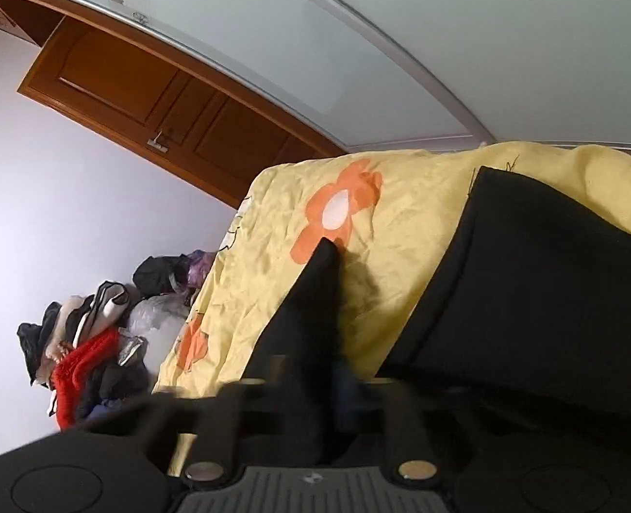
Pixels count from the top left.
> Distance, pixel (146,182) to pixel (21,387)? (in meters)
1.87 m.
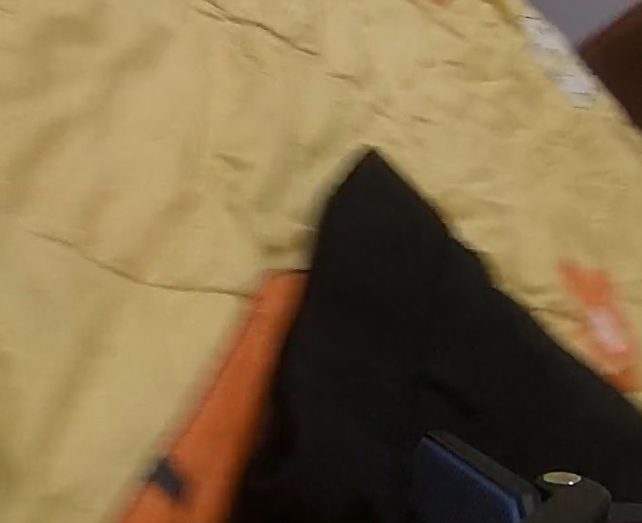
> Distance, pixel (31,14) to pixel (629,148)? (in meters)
0.62 m.
